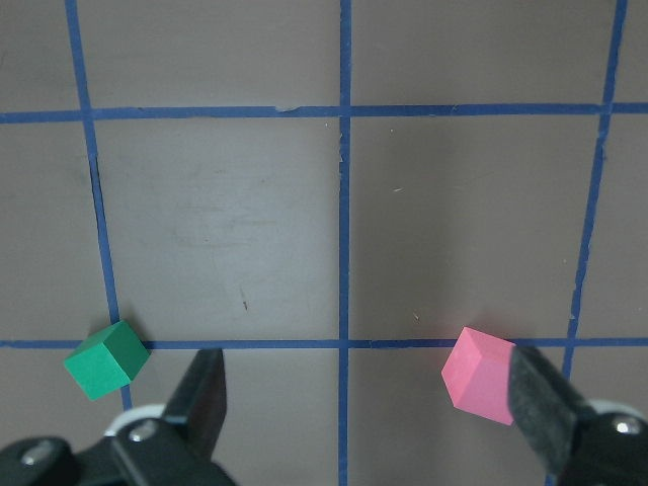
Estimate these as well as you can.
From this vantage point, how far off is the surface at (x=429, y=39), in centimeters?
Approximately 41.5 cm.
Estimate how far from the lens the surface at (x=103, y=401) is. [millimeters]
Approximately 521 mm.
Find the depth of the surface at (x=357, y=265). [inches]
Approximately 18.7 in.
